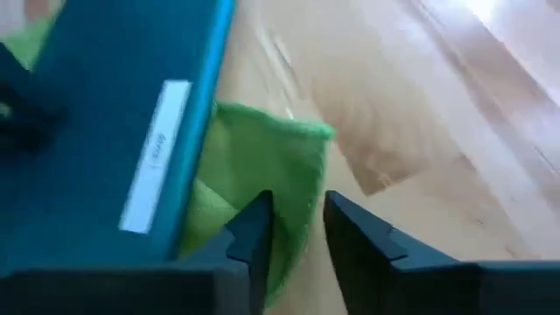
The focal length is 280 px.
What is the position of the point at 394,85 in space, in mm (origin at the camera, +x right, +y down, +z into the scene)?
(54, -34, 131)

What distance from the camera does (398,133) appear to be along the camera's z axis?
0.123 m

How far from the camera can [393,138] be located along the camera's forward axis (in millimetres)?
123

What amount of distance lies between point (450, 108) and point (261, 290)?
10.9cm

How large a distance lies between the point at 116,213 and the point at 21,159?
0.060 meters

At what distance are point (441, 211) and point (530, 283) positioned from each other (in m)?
0.082

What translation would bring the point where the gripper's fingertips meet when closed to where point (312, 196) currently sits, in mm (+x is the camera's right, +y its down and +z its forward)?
(3, -3, 5)

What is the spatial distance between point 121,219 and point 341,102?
0.360 ft

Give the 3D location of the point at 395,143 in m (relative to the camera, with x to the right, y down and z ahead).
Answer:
(0.051, -0.007, 0.122)

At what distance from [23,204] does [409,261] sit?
160mm

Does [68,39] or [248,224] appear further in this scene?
[68,39]

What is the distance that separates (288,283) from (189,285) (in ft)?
0.269

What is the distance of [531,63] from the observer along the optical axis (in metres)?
0.126

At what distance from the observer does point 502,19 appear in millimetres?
135

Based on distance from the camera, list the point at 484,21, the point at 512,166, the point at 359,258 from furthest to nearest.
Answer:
the point at 484,21, the point at 512,166, the point at 359,258

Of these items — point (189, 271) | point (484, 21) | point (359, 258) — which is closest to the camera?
point (189, 271)

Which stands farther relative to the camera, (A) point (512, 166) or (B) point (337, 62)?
(B) point (337, 62)

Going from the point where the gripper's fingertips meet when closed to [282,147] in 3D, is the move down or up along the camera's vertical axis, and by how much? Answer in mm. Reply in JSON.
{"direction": "up", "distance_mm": 23}

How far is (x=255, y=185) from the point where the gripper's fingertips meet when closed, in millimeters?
24

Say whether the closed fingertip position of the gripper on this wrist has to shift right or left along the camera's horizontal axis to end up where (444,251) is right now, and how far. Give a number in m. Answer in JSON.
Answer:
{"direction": "right", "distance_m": 0.052}

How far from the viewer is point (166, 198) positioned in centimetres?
12.0

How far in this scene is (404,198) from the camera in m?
0.114

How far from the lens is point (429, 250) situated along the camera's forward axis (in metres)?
0.063

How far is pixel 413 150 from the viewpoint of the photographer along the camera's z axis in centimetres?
12.0

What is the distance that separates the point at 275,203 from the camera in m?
0.116

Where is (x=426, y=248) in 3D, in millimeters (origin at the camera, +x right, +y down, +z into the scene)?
(33, 20, 64)
